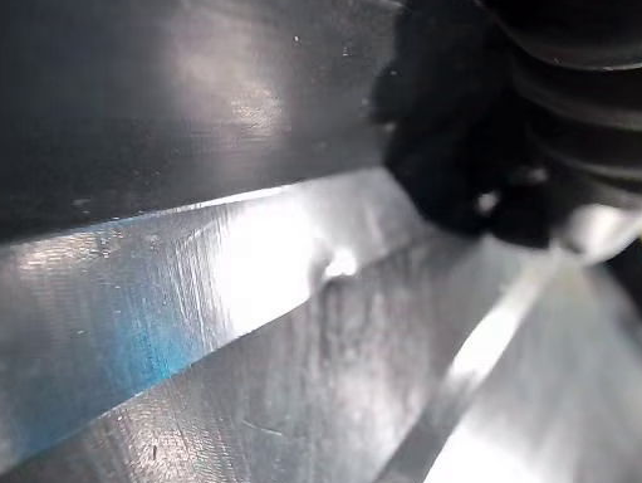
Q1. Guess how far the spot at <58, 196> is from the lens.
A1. About 4.0 inches

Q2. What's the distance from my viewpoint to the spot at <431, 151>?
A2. About 3.9 inches

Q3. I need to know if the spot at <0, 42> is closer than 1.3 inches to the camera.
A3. No

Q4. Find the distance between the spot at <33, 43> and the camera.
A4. About 2.8 inches

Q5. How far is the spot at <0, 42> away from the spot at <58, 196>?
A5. About 1.6 inches

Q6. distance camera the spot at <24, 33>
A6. About 2.8 inches

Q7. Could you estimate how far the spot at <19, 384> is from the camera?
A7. About 3.5 inches

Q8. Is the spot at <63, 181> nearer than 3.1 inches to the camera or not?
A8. No

